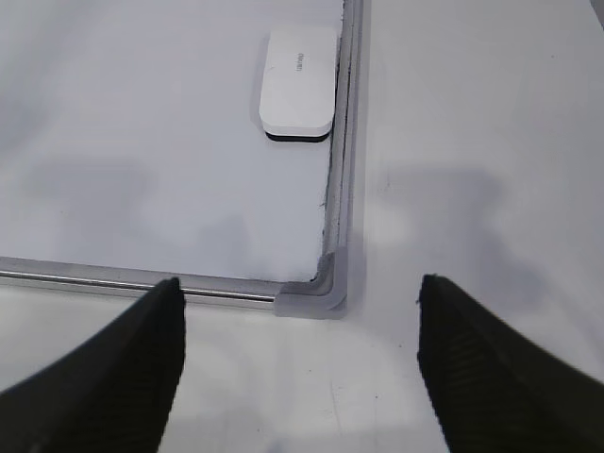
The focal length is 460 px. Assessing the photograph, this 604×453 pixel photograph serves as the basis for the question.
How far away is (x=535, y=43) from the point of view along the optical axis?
470mm

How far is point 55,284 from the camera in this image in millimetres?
320

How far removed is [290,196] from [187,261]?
91mm

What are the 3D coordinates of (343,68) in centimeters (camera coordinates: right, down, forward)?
(3.7, -13.4, 44.1)

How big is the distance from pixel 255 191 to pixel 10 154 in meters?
0.21

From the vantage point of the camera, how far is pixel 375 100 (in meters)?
0.43

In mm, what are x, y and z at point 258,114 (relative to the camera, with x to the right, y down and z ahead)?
(-41, -84, 411)

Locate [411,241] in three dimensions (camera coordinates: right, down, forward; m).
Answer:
(0.080, 0.024, 0.345)

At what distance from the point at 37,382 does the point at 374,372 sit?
246 millimetres

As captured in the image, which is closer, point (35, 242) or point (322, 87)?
point (35, 242)

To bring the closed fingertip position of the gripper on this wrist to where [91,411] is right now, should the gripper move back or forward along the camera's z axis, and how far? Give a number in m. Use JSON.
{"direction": "back", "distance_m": 0.049}

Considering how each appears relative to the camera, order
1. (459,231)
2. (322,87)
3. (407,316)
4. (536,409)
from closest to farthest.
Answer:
(536,409)
(407,316)
(459,231)
(322,87)

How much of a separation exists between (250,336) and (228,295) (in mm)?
30

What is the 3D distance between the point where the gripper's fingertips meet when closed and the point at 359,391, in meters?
0.19

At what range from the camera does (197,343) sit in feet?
1.00

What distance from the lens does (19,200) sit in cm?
36.2

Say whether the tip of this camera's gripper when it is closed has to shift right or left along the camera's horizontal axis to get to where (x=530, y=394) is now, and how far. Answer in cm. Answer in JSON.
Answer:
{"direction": "right", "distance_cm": 3.5}

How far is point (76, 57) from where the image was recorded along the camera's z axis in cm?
45.8

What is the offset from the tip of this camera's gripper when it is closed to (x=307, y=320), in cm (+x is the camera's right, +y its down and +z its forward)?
(0.3, 4.9, 19.1)

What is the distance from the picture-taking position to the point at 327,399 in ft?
0.93

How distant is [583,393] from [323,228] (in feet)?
0.90

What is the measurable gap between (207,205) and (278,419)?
0.16 metres

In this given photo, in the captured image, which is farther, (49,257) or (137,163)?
(137,163)

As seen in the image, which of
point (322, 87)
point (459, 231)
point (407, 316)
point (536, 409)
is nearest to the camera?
point (536, 409)

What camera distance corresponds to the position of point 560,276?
0.33 metres

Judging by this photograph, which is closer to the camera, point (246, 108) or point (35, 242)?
point (35, 242)

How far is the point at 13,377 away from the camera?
0.960 feet
